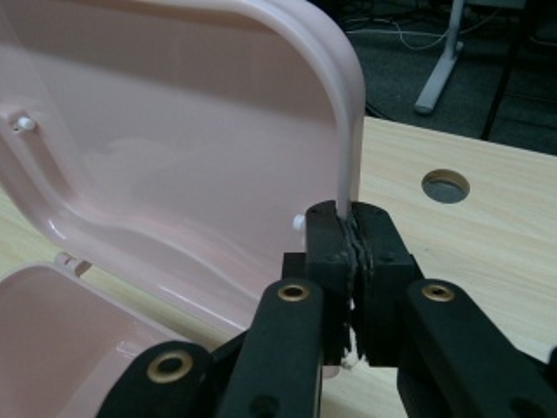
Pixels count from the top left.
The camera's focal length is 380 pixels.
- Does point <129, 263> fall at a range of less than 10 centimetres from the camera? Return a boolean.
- False
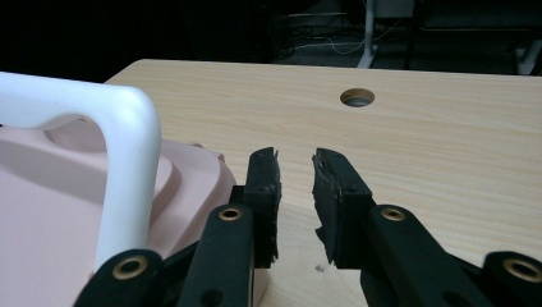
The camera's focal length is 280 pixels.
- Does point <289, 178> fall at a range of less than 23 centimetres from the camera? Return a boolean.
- False
